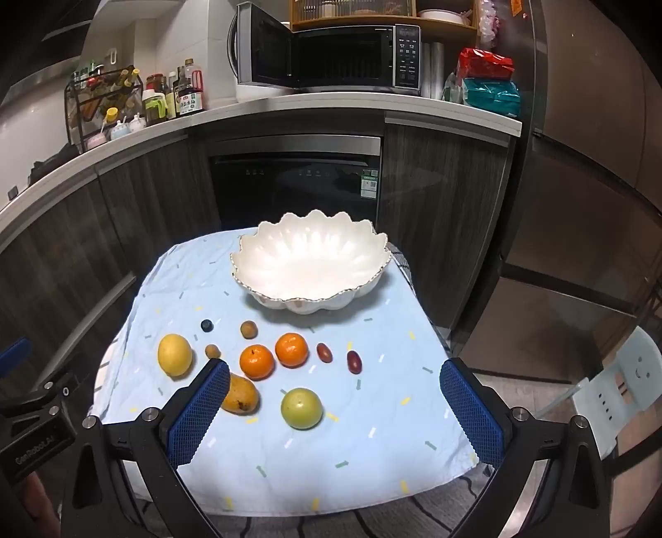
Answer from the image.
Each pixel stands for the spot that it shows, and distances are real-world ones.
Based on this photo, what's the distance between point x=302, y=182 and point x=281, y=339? 20.3 in
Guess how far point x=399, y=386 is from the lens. 12.0 in
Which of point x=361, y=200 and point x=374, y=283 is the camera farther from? point x=361, y=200
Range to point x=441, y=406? 10.8 in
